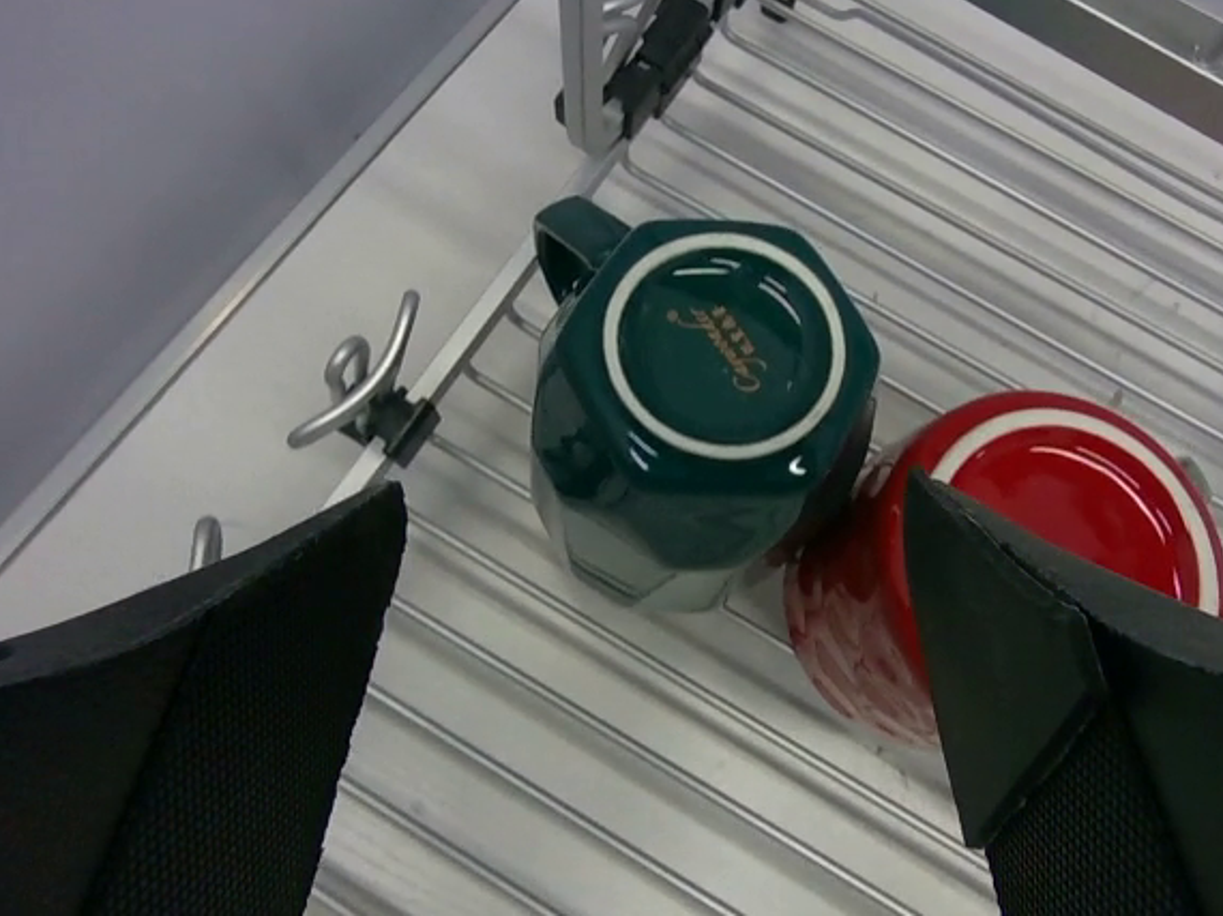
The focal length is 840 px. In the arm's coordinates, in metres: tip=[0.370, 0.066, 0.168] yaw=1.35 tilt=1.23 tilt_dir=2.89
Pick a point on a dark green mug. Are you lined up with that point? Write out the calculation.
Dark green mug: at (706, 402)
Going straight down, the gripper lands at: (641, 588)
Offset right in the image ≈ 0.009 m
Offset up in the image ≈ 0.027 m
Image right, in the arm's axes = (cos(yaw), sin(yaw)) = (cos(1.35), sin(1.35)) = (0.219, 0.976)
Image up, in the arm's axes = (-sin(yaw), cos(yaw)) = (-0.976, 0.219)
Move = offset right × image right + offset up × image up = 0.009 × (0.219, 0.976) + 0.027 × (-0.976, 0.219) = (-0.024, 0.015) m
New position = tip + move = (0.370, 0.066) + (-0.024, 0.015) = (0.346, 0.081) m
Distance to move = √((-0.024)² + 0.015²) = 0.028 m
Lined up (within 0.02 m)? 0.028 ≥ 0.02, so no
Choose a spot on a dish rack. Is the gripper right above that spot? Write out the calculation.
Dish rack: at (567, 754)
Going straight down, the gripper lands at: (641, 588)
Offset right in the image ≈ -0.018 m
Offset up in the image ≈ -0.035 m
Image right, in the arm's axes = (cos(yaw), sin(yaw)) = (cos(1.35), sin(1.35)) = (0.219, 0.976)
Image up, in the arm's axes = (-sin(yaw), cos(yaw)) = (-0.976, 0.219)
Move = offset right × image right + offset up × image up = -0.018 × (0.219, 0.976) + (-0.035) × (-0.976, 0.219) = (0.030, -0.025) m
New position = tip + move = (0.370, 0.066) + (0.030, -0.025) = (0.400, 0.041) m
Distance to move = √(0.030² + (-0.025)²) = 0.039 m
Lined up (within 0.02 m)? 0.039 ≥ 0.02, so no
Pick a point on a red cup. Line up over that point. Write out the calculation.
Red cup: at (1058, 464)
Going straight down, the gripper lands at: (641, 588)
Offset right in the image ≈ 0.092 m
Offset up in the image ≈ 0.026 m
Image right, in the arm's axes = (cos(yaw), sin(yaw)) = (cos(1.35), sin(1.35)) = (0.219, 0.976)
Image up, in the arm's axes = (-sin(yaw), cos(yaw)) = (-0.976, 0.219)
Move = offset right × image right + offset up × image up = 0.092 × (0.219, 0.976) + 0.026 × (-0.976, 0.219) = (-0.005, 0.095) m
New position = tip + move = (0.370, 0.066) + (-0.005, 0.095) = (0.365, 0.161) m
Distance to move = √((-0.005)² + 0.095²) = 0.095 m
Already lined up (within 0.02 m)? 0.095 ≥ 0.02, so no
